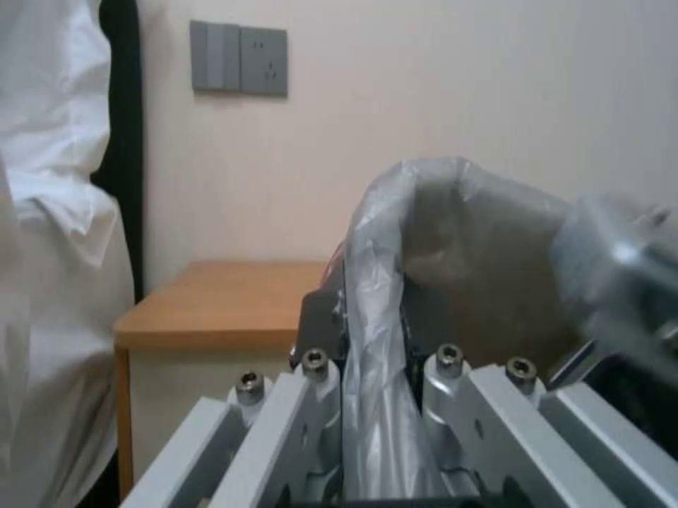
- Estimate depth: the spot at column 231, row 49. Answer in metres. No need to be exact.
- 0.60 m
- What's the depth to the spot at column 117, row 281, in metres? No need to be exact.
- 0.49 m
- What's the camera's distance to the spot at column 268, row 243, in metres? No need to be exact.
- 0.66 m
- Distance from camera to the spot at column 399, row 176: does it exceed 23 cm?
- nope
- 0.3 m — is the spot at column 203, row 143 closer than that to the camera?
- nope
